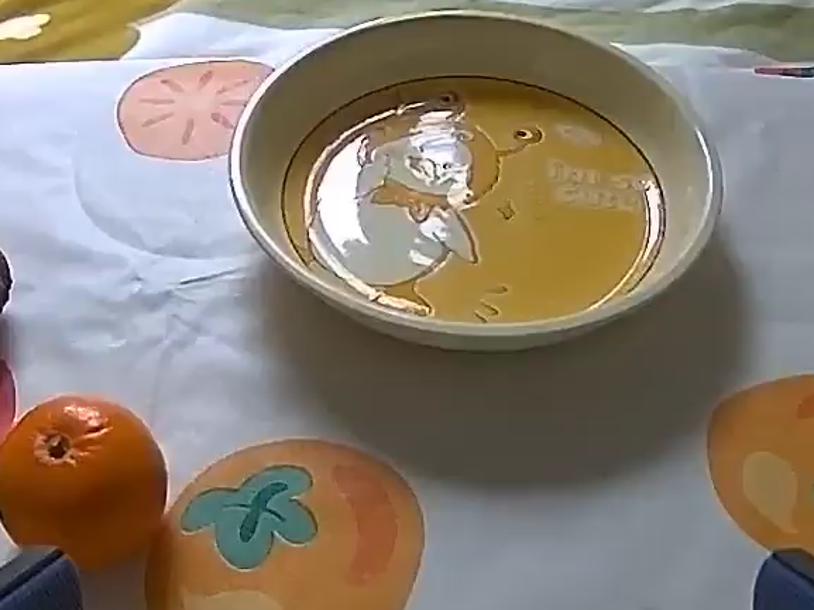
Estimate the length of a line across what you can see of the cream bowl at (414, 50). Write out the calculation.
True span: about 19.5 cm
Opposite edges: (230, 173), (719, 187)
Span in the image = sqrt((719 - 230)^2 + (187 - 173)^2) = 489 px
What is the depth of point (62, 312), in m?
0.40
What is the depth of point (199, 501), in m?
0.35
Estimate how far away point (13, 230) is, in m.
0.43
